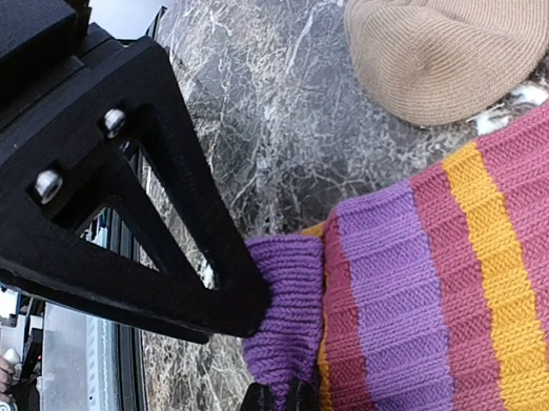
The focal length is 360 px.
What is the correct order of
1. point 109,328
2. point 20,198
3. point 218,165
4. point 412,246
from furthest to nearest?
point 109,328
point 218,165
point 412,246
point 20,198

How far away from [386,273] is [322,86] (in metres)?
0.080

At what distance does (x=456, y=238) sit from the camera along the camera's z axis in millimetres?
72

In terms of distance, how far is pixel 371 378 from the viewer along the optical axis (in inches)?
2.96

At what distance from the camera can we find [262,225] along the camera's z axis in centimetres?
13.6

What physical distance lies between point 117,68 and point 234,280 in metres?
0.059

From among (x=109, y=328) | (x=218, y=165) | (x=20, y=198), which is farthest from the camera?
(x=109, y=328)

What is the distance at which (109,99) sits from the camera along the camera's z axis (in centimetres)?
7.0

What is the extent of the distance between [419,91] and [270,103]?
0.082m

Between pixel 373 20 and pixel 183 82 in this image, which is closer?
pixel 373 20

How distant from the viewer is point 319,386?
8.6cm

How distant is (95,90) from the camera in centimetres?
6.6

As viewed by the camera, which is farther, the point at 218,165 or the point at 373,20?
the point at 218,165

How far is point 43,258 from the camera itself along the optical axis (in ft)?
0.188

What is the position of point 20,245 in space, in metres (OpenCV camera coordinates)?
(-0.046, 0.007, 0.054)

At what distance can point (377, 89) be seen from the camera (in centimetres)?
10.0

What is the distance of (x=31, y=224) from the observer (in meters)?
0.056

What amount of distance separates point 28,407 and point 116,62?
2.944 feet

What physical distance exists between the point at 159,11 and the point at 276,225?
512mm

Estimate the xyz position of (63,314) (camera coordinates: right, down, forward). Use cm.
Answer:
(-27.2, 13.9, 39.5)

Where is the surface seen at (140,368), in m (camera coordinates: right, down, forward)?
(-0.080, 0.096, 0.189)

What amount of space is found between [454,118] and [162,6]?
1.794 feet

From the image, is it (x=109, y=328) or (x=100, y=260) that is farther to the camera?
(x=109, y=328)
